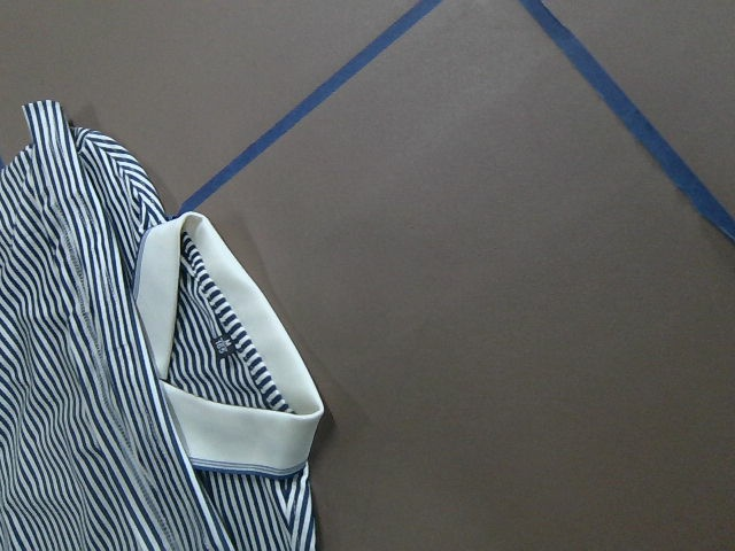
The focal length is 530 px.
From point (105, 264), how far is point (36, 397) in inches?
4.61

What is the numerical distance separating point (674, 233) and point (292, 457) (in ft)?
0.788

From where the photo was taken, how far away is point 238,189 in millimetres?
358

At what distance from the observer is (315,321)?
32.6cm

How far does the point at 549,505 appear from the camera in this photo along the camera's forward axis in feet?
0.879

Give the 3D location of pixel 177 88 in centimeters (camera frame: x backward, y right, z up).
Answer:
(-38.9, -14.0, 13.6)

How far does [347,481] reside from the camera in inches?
12.05

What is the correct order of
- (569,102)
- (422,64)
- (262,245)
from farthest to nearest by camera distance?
(262,245), (422,64), (569,102)

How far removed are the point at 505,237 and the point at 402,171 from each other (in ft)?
0.240

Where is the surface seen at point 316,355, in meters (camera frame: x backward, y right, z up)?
(-0.323, -0.032, -0.050)

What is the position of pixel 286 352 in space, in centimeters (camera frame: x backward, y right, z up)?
(-32.2, -5.0, -4.8)

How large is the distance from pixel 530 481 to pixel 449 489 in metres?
0.042

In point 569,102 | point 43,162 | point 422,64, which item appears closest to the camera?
point 569,102

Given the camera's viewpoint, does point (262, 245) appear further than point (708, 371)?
Yes

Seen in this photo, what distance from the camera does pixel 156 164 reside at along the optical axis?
38.8 centimetres

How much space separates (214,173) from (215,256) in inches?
2.41

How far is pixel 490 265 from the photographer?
0.292 m

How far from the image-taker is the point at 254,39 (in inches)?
14.51

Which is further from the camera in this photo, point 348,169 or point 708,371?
point 348,169

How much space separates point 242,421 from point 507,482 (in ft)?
0.520

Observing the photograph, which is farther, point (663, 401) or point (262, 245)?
point (262, 245)

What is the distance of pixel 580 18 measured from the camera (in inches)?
11.42

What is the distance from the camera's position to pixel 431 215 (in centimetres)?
30.7
